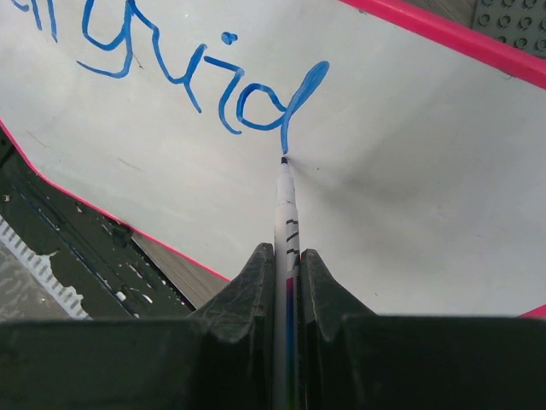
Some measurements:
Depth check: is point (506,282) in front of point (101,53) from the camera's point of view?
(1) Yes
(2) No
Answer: (1)
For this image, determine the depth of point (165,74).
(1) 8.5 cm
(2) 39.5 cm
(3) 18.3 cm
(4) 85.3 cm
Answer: (3)
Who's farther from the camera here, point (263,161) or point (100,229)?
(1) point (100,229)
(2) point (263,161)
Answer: (1)
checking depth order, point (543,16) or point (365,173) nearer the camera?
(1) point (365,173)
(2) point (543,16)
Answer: (1)
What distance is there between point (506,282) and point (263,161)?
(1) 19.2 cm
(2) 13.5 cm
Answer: (2)
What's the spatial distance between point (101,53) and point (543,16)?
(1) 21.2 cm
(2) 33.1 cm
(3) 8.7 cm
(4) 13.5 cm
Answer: (2)
